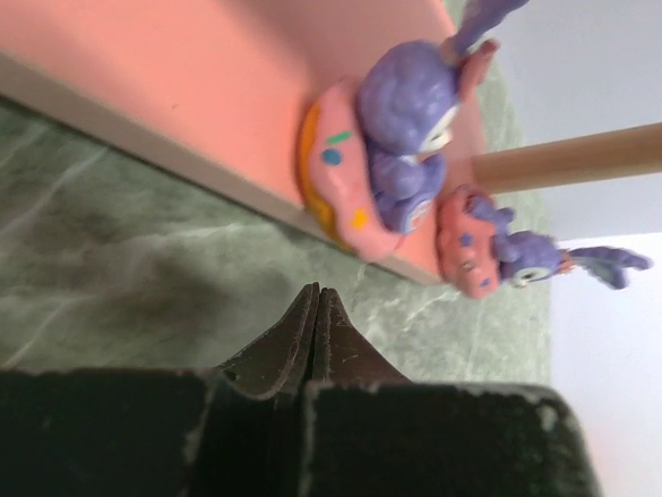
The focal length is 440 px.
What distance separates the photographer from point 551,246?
0.218 meters

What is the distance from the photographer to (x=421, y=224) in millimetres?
219

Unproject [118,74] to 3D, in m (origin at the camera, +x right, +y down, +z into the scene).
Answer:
(-0.044, -0.036, 0.092)

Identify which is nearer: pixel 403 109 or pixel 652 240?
pixel 403 109

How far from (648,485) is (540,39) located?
0.618 m

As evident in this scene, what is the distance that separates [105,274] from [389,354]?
16.5 cm

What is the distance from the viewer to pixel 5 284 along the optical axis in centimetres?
9.7

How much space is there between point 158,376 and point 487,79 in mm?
532

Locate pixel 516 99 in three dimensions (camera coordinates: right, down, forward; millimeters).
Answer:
(254, -204, 596)

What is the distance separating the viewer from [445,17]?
0.280 metres

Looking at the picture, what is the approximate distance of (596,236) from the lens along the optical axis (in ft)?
2.633

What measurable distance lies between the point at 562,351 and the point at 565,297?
0.100 meters

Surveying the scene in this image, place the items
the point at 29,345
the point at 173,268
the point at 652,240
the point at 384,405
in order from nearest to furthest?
the point at 384,405 → the point at 29,345 → the point at 173,268 → the point at 652,240

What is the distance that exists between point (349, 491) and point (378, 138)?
0.349 feet

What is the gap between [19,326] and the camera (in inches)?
3.87

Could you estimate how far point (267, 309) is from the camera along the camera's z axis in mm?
165

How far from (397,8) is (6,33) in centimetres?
18.5

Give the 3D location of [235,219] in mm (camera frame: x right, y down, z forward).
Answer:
(-33, -10, 155)

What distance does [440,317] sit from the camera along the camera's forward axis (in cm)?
31.2

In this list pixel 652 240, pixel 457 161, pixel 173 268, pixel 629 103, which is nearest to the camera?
pixel 173 268

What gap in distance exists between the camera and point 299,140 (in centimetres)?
14.1

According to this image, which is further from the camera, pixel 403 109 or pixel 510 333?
pixel 510 333

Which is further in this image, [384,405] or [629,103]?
[629,103]
